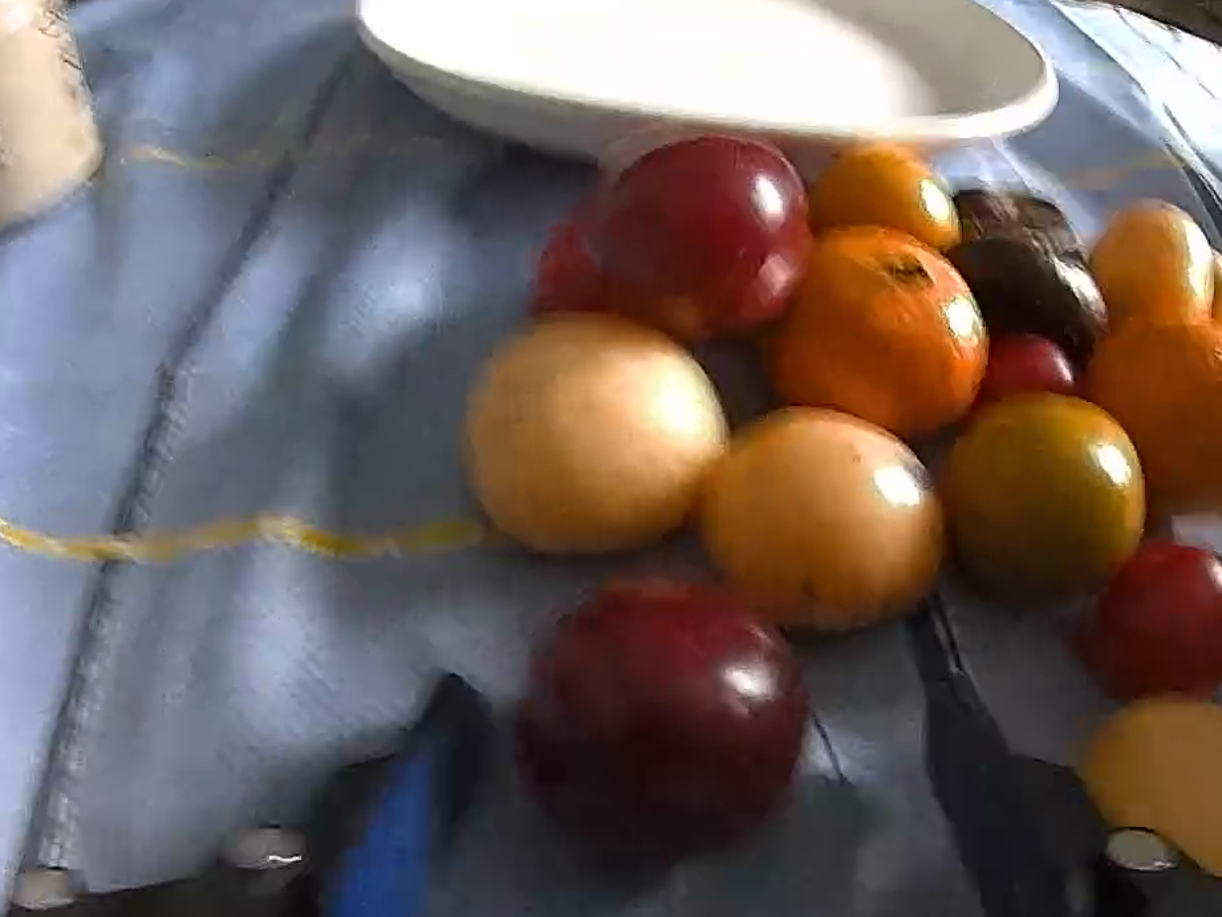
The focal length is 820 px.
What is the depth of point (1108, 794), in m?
0.103
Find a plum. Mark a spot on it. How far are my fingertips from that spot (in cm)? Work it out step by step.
Where the fingertips would meet: pixel (706, 687), depth ≈ 13.1 cm
Plum: pixel (658, 714), depth ≈ 9.9 cm
Forward = object depth - fingertip depth = 9.9 - 13.1 = -3.2 cm
Right of the fingertips ≈ -0.6 cm
Down from the fingertips ≈ -0.5 cm
Straight-line distance = √(forward² + right² + down²) = √((-3.2)² + (-0.6)² + (-0.5)²) = 3.3 cm
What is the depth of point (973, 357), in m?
0.151
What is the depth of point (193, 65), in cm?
28.1
